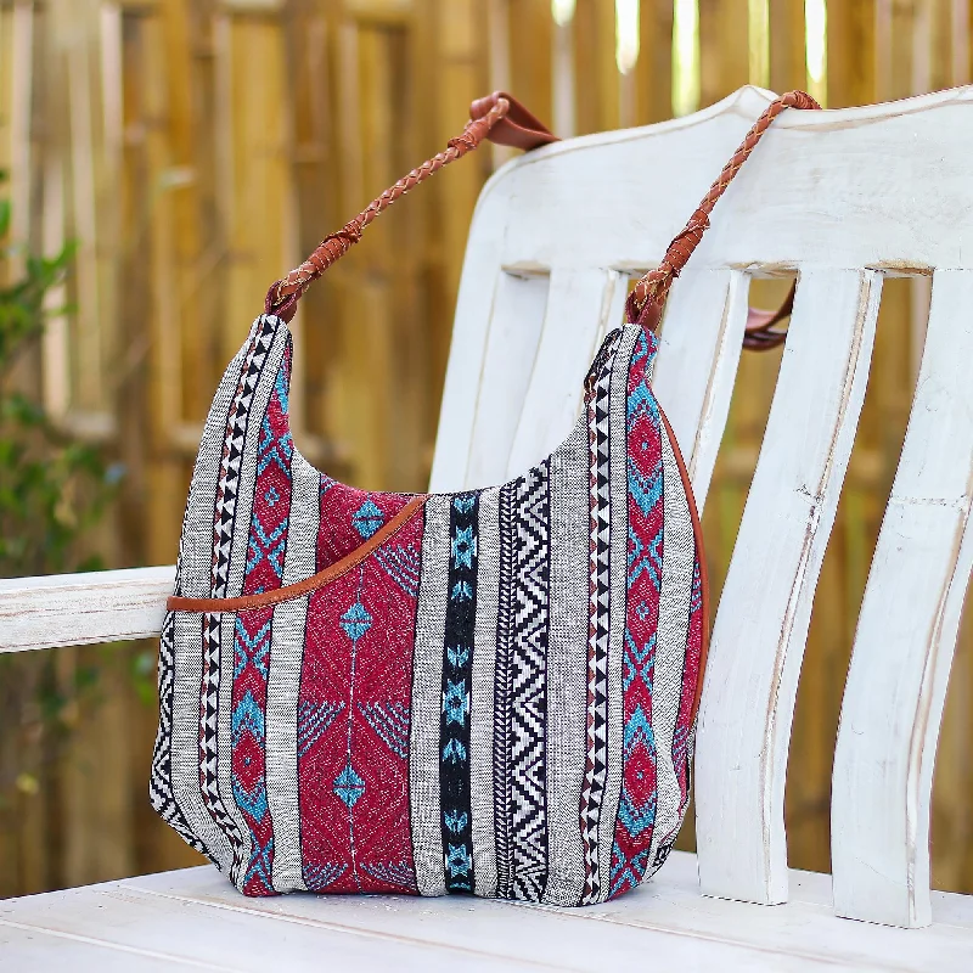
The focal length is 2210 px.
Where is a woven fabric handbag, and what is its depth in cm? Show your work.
Position in the image: (442, 634)
Endpoints: (290, 889), (794, 93)
Size in pixels = sqrt((794 - 290)^2 + (889 - 93)^2) = 942 px
Real size ≈ 59.8 cm
Depth = focal length * real size / size in pixels = 2210 * 59.8 / 942 = 140.3 cm
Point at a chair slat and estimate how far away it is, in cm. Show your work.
Position in the image: (779, 586)
Endpoints: (720, 893), (837, 270)
Size in pixels = sqrt((837 - 720)^2 + (893 - 270)^2) = 634 px
Real size ≈ 41.7 cm
Depth = focal length * real size / size in pixels = 2210 * 41.7 / 634 = 145.4 cm
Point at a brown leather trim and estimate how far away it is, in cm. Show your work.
Position in the image: (701, 564)
Endpoints: (659, 406), (693, 720)
Size in pixels = sqrt((693 - 659)^2 + (720 - 406)^2) = 316 px
Real size ≈ 20.0 cm
Depth = focal length * real size / size in pixels = 2210 * 20.0 / 316 = 139.9 cm
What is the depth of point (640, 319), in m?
1.419
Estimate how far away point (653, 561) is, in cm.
138.8
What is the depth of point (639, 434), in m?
1.387
